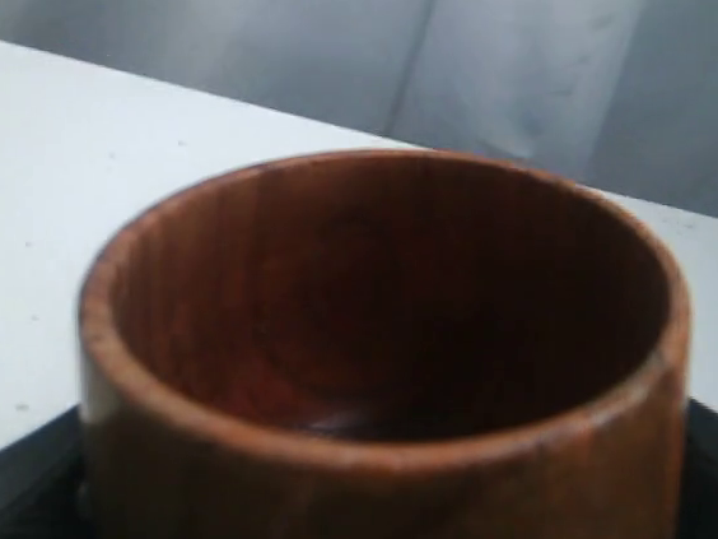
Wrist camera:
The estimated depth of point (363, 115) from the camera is 65.6 centimetres.
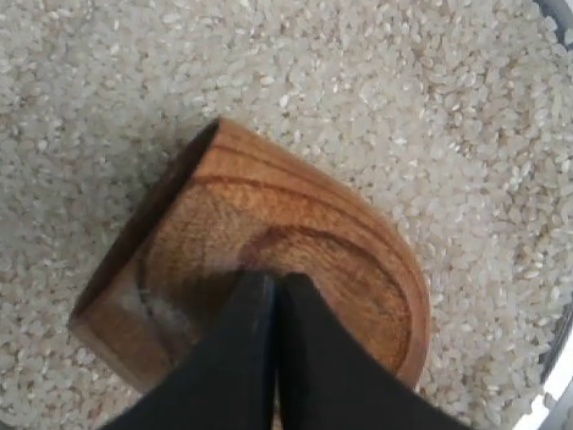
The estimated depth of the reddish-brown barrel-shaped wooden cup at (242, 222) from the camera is 13.1 centimetres.
